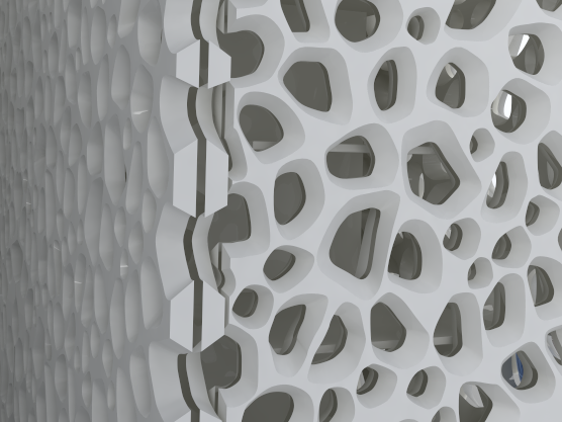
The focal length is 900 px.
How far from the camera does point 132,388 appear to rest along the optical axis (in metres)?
2.10

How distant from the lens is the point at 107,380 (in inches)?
90.9

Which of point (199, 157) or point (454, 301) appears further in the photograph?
point (454, 301)

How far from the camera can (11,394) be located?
386 cm

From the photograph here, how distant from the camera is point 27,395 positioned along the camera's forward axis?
3.40 meters

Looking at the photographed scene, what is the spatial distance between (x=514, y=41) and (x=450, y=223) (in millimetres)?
867

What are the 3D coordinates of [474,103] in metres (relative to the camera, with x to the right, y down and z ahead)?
(0.47, -0.26, 2.17)

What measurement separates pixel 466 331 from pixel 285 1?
1244 mm

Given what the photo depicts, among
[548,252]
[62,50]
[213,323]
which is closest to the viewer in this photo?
[213,323]

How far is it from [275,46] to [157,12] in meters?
0.30

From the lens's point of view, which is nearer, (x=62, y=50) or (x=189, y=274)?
(x=189, y=274)

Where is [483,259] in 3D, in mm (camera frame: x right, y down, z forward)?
(488, 116, 2189)

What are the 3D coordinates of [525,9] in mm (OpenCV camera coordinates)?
(594, -490, 2179)

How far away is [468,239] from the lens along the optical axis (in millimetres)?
2189

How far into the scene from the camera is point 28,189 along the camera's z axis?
136 inches

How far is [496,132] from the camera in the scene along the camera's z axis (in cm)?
216

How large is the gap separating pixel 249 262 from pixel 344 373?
353 mm

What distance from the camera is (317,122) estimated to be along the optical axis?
1.96m

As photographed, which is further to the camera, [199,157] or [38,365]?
[38,365]

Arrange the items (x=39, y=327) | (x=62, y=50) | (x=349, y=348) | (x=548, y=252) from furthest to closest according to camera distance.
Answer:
(x=39, y=327) → (x=62, y=50) → (x=548, y=252) → (x=349, y=348)

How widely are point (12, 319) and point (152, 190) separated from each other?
206 cm

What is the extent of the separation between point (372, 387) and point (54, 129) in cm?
144

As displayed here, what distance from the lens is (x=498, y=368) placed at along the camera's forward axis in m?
2.21
